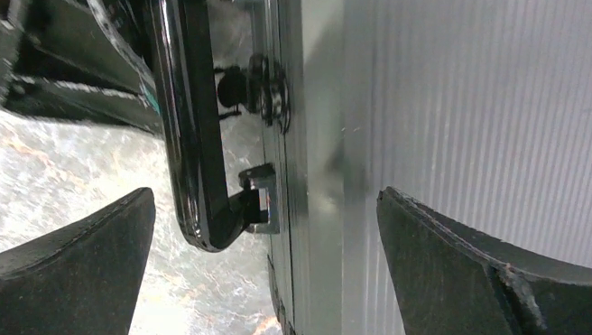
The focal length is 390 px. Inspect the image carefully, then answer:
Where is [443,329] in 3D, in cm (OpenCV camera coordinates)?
(3.6, 3.9, 9.9)

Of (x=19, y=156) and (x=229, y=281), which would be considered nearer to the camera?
(x=19, y=156)

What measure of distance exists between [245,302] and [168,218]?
0.299ft

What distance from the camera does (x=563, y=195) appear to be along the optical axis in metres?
0.20

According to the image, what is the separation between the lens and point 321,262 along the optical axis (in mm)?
172

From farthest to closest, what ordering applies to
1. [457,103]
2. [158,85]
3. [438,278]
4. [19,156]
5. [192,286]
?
[192,286]
[19,156]
[457,103]
[158,85]
[438,278]

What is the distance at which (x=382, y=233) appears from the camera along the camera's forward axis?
148mm

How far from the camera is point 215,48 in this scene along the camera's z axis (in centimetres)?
22.2

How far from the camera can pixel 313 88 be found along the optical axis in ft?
0.48

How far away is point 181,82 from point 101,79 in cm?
3.4

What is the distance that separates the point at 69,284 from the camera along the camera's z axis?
8.3cm

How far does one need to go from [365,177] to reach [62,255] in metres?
0.11

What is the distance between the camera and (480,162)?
181mm

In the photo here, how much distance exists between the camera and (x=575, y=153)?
0.20m

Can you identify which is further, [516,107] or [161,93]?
[516,107]

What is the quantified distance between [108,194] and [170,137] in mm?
112

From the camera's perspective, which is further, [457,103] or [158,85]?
[457,103]

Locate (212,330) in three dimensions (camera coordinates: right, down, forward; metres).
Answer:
(-0.063, 0.121, 0.292)

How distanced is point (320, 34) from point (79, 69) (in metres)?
0.09

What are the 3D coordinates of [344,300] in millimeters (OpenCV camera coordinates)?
(21, 59, 177)

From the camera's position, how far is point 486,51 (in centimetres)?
16.2

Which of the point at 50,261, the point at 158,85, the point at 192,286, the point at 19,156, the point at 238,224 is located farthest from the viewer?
the point at 192,286

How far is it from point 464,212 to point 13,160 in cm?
24.1
